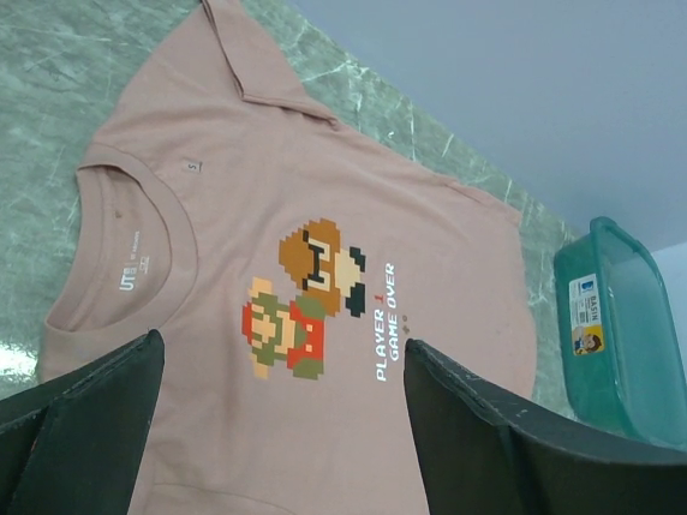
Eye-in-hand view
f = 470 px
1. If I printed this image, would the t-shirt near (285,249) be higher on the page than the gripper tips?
yes
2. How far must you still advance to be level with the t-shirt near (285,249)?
10.1 inches
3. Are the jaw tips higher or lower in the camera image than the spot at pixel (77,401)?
higher
